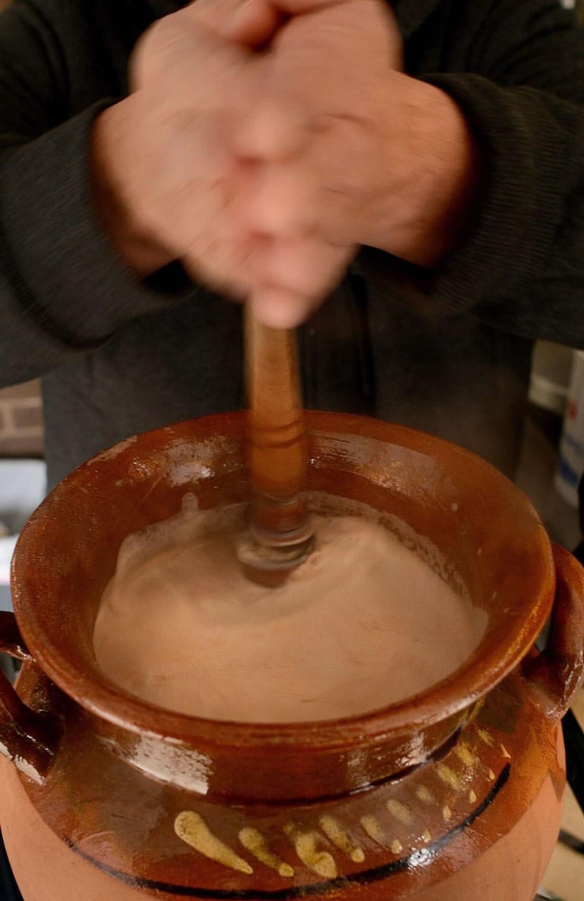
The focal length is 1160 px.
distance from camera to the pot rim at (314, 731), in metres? 0.430 m
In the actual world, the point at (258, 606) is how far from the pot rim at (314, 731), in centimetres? 14.4 cm
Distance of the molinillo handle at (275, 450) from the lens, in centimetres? 54.9 cm
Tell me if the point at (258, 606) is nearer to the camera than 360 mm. no
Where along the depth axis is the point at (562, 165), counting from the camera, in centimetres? 59.7 cm
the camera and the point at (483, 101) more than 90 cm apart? no
